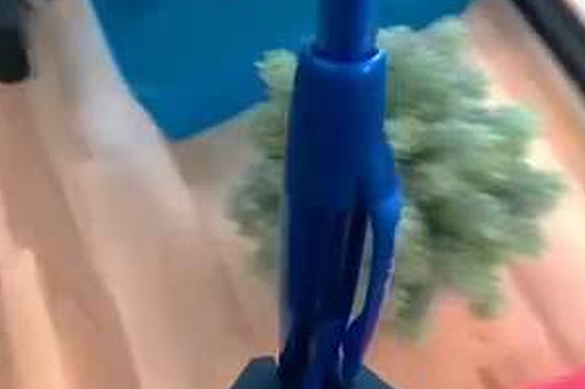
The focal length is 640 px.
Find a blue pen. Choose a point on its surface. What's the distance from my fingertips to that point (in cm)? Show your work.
Where the fingertips would meet: at (309, 387), depth ≈ 10.9 cm
Blue pen: at (344, 201), depth ≈ 7.9 cm
Ahead = object depth - fingertip depth = 7.9 - 10.9 = -3.0 cm
Right of the fingertips ≈ 0.2 cm
Down from the fingertips ≈ -2.8 cm
Total distance = √(ahead² + right² + down²) = √((-3.0)² + 0.2² + (-2.8)²) = 4.1 cm
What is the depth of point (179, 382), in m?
0.375
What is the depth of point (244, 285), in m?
0.393
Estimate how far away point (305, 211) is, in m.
0.082
